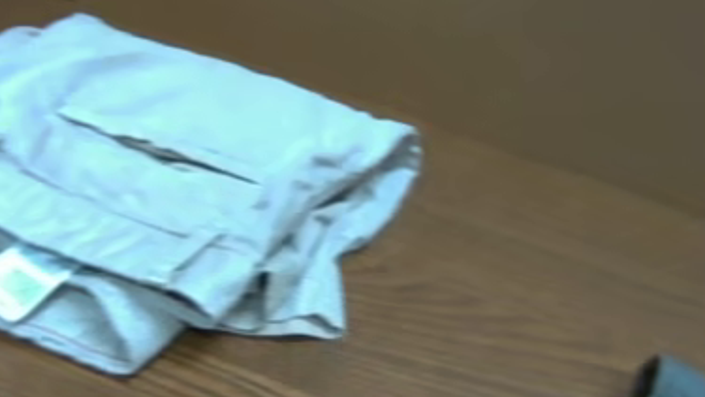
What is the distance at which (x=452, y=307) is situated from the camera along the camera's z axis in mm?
365

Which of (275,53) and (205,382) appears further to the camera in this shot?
(275,53)

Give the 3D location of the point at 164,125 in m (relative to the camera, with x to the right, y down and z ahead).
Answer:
(-0.122, -0.047, 0.400)

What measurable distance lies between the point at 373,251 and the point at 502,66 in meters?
0.251

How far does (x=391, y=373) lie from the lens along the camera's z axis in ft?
1.007

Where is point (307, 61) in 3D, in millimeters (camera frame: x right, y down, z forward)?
(-44, -131, 601)

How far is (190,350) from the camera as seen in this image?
0.940 feet

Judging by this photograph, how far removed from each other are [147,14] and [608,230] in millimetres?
478

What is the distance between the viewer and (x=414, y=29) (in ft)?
1.839

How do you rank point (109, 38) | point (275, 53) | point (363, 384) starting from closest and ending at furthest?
point (363, 384)
point (109, 38)
point (275, 53)

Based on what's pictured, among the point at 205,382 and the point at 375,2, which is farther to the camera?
the point at 375,2

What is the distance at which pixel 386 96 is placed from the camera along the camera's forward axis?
1.959 feet

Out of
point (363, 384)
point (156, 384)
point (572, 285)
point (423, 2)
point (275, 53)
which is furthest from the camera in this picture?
point (275, 53)

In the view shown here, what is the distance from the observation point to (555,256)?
0.444m

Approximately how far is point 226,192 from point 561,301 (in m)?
0.227

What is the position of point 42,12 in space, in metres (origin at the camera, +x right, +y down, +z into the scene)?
(-0.298, -0.178, 0.596)

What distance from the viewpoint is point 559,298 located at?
401 mm

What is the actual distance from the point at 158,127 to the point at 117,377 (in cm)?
18.3

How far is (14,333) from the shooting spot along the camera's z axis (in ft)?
0.867

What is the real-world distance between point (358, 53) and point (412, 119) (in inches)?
3.15

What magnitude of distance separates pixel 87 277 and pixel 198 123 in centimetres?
16.4

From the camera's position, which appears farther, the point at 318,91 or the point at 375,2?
the point at 318,91

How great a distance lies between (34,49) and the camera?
1.338ft
